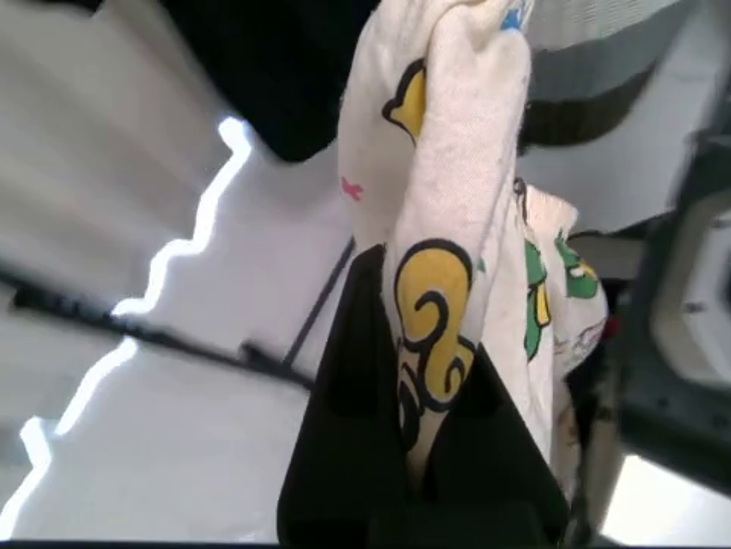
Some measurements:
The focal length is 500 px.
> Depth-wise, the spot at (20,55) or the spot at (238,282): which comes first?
the spot at (20,55)
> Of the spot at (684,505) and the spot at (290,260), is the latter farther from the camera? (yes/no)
yes
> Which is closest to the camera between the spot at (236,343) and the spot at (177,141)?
the spot at (177,141)
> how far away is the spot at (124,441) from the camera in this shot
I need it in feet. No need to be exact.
around 4ft
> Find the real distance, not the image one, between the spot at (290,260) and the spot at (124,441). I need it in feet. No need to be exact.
around 2ft
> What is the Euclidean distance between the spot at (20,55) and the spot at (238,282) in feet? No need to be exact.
around 2ft
